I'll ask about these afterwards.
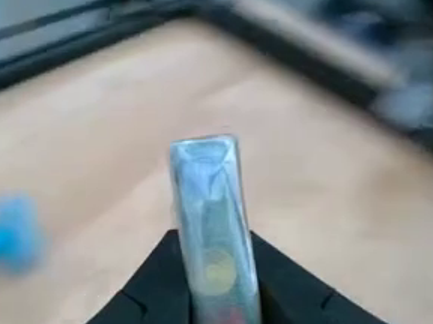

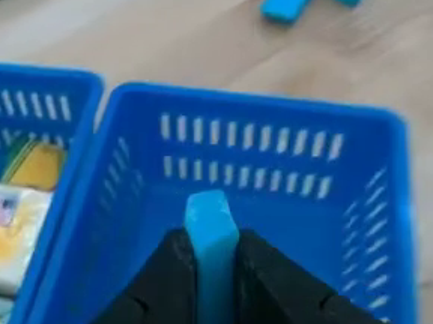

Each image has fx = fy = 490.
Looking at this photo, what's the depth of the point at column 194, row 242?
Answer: Approximately 9.7 cm.
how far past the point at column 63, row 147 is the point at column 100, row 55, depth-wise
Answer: 6.2 cm farther.
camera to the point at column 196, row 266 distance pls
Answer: About 9.2 cm from the camera.
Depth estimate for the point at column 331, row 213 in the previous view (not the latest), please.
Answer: 46.1 cm.
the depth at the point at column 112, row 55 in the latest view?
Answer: The point at column 112, row 55 in the latest view sits about 28.9 cm away.
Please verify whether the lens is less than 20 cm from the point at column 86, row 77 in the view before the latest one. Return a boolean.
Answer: false
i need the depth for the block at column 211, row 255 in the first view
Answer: 7.9 cm, roughly.
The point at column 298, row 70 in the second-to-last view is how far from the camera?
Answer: Close to 63.1 cm.
